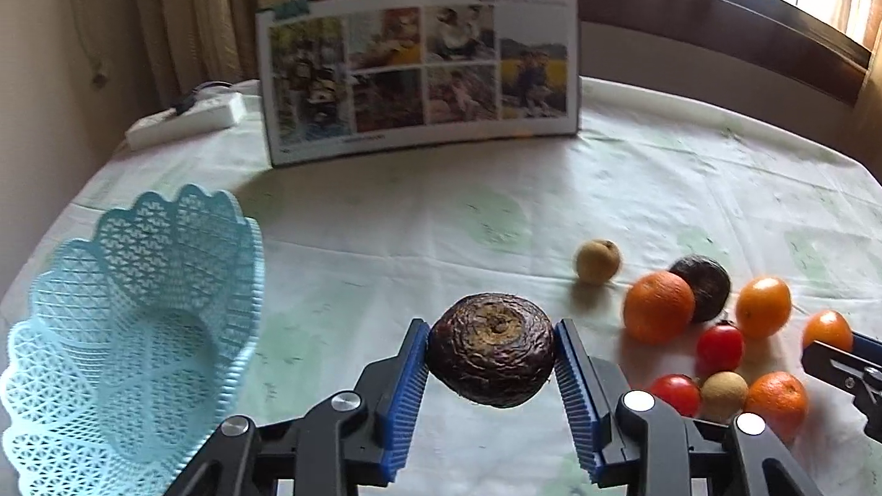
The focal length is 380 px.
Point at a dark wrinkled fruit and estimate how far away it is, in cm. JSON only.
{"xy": [492, 350], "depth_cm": 10.4}
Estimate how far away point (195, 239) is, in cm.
18.5
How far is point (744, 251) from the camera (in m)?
0.247
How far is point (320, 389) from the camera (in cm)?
15.8
